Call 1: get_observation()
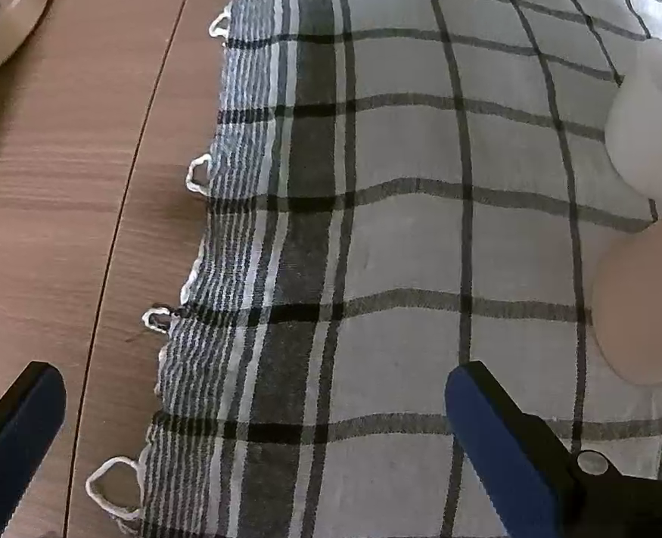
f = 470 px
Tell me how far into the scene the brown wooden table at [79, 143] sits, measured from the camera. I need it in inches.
9.3
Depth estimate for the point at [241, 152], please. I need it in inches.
8.9
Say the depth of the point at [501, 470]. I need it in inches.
3.3
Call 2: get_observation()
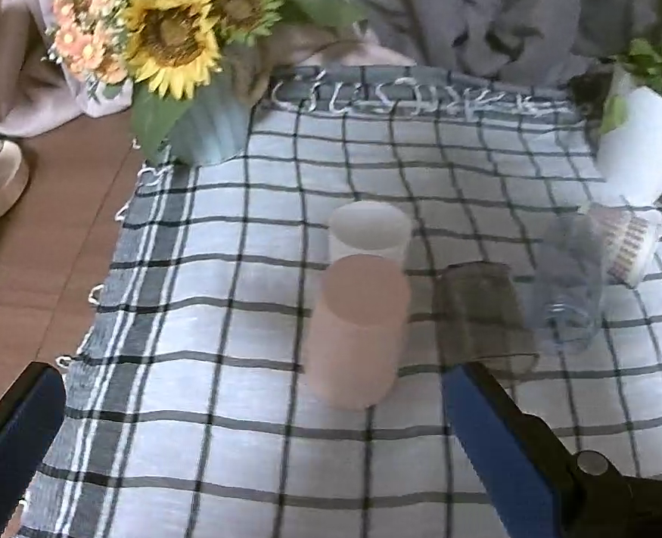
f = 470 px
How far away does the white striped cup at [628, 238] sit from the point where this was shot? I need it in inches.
15.4
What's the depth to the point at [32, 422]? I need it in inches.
3.2
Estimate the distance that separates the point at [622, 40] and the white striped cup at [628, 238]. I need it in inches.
14.0
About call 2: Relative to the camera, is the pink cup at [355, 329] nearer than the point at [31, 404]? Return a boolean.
False
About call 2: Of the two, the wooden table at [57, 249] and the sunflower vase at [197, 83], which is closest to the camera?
sunflower vase
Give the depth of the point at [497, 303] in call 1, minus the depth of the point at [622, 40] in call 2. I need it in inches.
-12.7
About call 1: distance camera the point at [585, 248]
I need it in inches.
8.2
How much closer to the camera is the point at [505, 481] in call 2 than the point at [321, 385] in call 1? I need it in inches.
4.3
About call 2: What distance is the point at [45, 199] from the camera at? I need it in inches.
19.1
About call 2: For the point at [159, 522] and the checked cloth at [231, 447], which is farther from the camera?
checked cloth at [231, 447]
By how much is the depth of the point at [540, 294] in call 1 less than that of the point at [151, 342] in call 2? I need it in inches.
6.5
